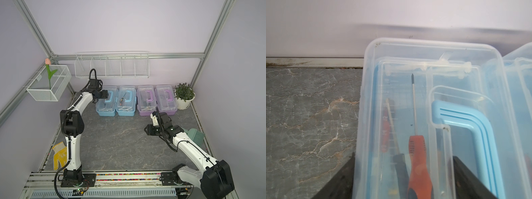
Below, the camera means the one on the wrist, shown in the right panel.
Q: Distance of the folded handle @ (465, 117) from the gripper fingertips? Tell me briefly.
A: The folded handle @ (465, 117) is 6.9 centimeters away.
